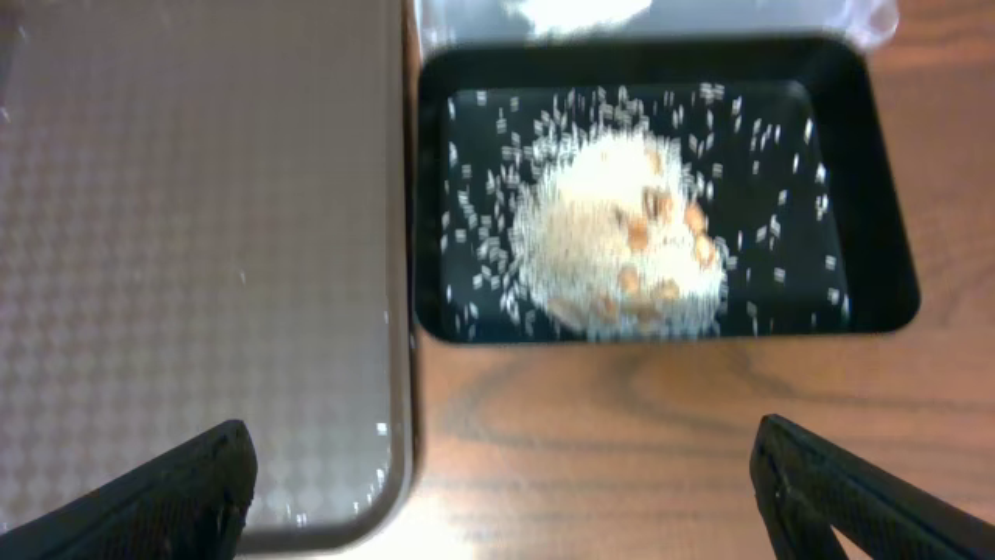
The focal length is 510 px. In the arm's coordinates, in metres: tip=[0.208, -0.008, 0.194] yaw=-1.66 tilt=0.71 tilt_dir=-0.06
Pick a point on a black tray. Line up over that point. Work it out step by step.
Black tray: pixel (799, 83)
Spot straight below the gripper: (503, 434)
Error right in the image ≈ 0.198 m
Error up in the image ≈ 0.226 m
Image right, in the arm's axes = (cos(yaw), sin(yaw)) = (cos(-1.66), sin(-1.66)) = (-0.089, -0.996)
Image up, in the arm's axes = (-sin(yaw), cos(yaw)) = (0.996, -0.089)
Move = error right × image right + error up × image up = 0.198 × (-0.089, -0.996) + 0.226 × (0.996, -0.089) = (0.207, -0.217) m
New position = tip + move = (0.208, -0.008) + (0.207, -0.217) = (0.415, -0.225) m
Distance to move = √(0.207² + (-0.217)²) = 0.300 m
Lined up to begin with (within 0.02 m)? 0.300 ≥ 0.02, so no
